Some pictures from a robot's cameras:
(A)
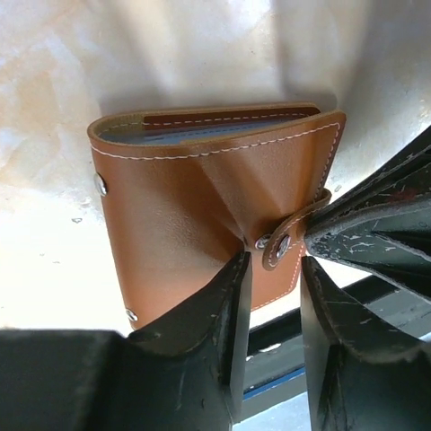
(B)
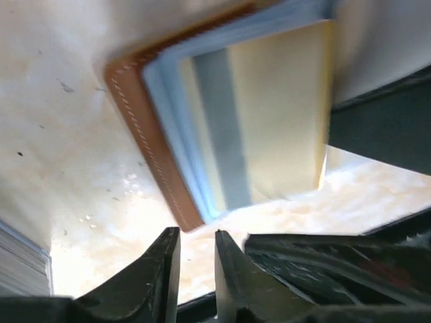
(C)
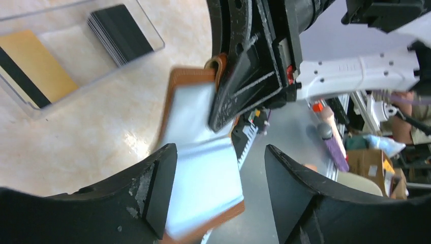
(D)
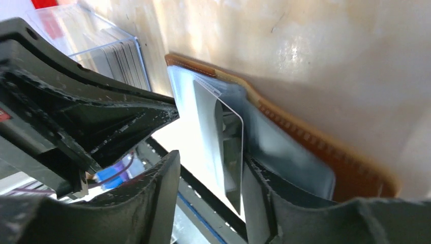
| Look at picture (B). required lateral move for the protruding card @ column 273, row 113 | Right. |
